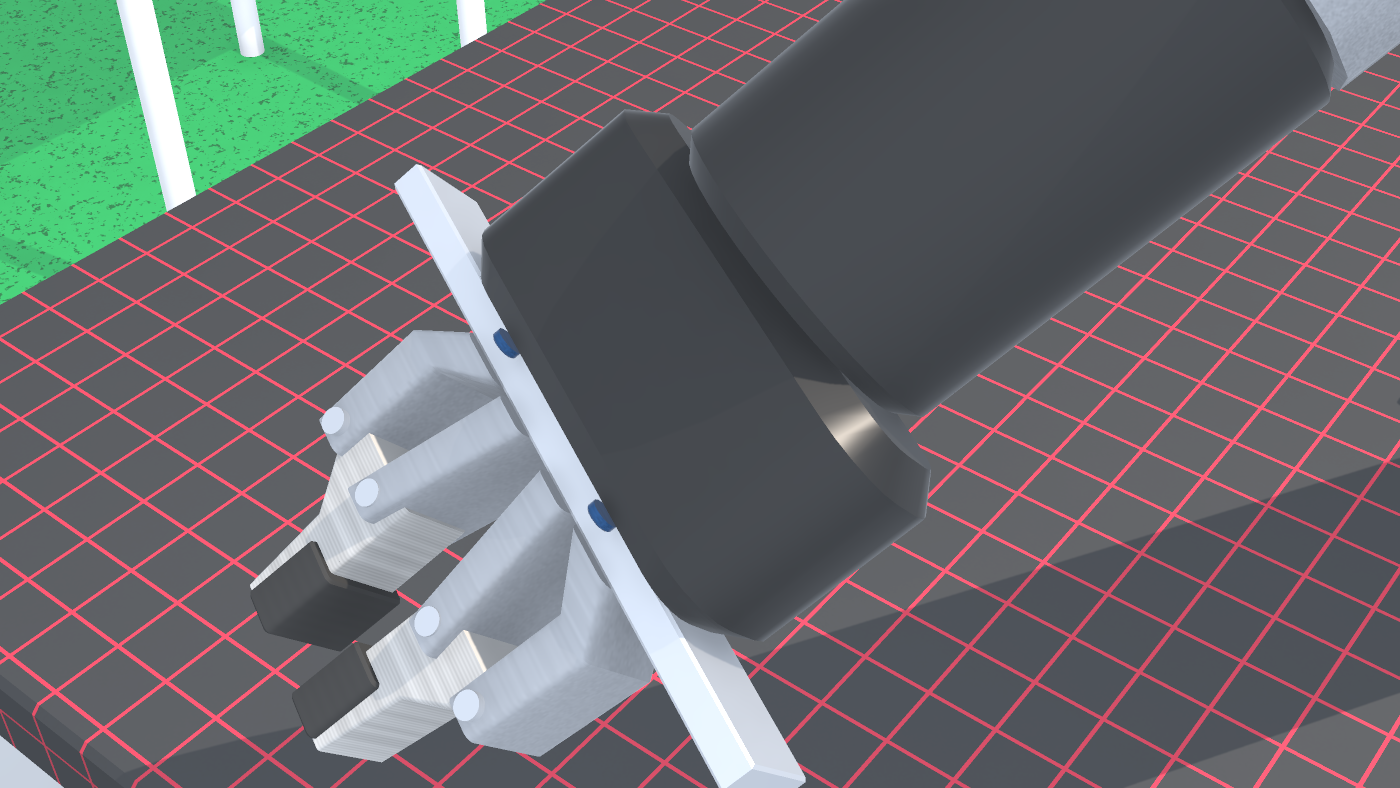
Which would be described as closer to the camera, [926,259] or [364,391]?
[926,259]

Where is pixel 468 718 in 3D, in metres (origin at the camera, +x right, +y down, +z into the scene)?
(-0.033, 0.046, 0.249)

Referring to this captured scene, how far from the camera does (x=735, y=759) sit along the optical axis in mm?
231

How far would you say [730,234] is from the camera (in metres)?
0.236

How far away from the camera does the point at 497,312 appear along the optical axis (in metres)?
0.269

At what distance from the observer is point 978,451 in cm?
46.7

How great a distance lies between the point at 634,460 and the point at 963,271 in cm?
5.3

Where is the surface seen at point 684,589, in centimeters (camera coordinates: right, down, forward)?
(-0.2, 2.6, 23.7)

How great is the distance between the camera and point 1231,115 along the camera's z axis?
226mm

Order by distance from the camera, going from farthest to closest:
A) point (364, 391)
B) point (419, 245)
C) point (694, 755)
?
1. point (419, 245)
2. point (694, 755)
3. point (364, 391)

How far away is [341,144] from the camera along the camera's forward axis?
585 mm

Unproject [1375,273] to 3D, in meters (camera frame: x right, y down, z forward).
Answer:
(0.204, -0.036, 0.528)

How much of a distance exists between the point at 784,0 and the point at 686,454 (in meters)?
0.452

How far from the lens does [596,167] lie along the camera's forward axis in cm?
26.2

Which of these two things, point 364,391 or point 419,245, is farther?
point 419,245

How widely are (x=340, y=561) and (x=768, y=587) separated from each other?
0.074 m

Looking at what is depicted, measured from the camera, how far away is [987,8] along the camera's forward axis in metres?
0.225

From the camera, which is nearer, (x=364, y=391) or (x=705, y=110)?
(x=364, y=391)

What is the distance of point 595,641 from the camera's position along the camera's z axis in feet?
0.808

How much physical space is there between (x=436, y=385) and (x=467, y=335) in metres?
0.011

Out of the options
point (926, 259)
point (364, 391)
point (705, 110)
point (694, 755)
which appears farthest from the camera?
point (705, 110)

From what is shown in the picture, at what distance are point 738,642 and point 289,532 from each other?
12.0 centimetres

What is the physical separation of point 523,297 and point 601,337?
0.016 metres
